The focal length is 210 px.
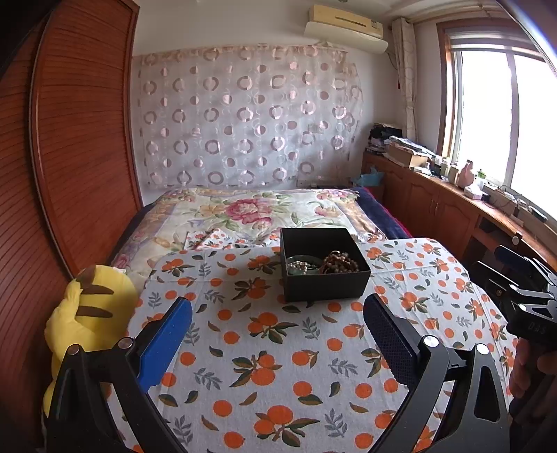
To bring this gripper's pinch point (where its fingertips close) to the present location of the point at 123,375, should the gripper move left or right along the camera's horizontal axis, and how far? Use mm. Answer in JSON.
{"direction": "left", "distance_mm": 49}

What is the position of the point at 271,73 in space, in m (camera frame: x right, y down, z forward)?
(-0.064, -1.534, 1.584)

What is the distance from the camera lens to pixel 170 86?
1466 mm

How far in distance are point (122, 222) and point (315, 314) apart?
110.2cm

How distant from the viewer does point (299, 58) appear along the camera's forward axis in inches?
59.71

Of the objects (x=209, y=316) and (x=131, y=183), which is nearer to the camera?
(x=209, y=316)

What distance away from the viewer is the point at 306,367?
0.733ft

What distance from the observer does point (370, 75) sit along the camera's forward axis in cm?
165.2

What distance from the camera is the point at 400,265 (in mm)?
386

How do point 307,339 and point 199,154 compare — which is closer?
point 307,339

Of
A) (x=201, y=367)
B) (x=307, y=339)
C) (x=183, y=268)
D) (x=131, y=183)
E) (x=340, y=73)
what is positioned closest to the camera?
(x=201, y=367)

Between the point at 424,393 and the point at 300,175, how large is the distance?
2261mm

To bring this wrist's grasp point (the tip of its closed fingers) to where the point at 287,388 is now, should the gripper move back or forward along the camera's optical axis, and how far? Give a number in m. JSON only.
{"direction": "forward", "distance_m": 0.069}

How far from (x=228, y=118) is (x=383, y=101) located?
169.1cm

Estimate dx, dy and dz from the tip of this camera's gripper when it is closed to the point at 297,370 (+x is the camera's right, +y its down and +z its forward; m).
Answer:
(0.024, 0.124, 0.090)

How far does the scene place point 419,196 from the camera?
1.42m

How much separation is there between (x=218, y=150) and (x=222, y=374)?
2035 mm

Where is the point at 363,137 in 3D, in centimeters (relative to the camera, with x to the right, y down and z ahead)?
(94.0, -108.8, 203.4)

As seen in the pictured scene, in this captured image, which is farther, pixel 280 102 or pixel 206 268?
pixel 280 102

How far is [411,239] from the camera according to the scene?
46.6cm

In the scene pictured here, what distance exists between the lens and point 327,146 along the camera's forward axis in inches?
79.75

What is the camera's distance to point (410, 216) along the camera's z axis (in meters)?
1.54

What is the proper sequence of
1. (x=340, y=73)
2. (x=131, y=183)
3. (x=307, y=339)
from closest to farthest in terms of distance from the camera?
(x=307, y=339)
(x=131, y=183)
(x=340, y=73)

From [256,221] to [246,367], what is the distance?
918mm

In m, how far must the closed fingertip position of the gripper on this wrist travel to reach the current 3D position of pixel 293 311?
0.19

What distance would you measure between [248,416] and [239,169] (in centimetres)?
209.7

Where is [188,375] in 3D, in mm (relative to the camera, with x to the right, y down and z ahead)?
(-108, 167, 203)
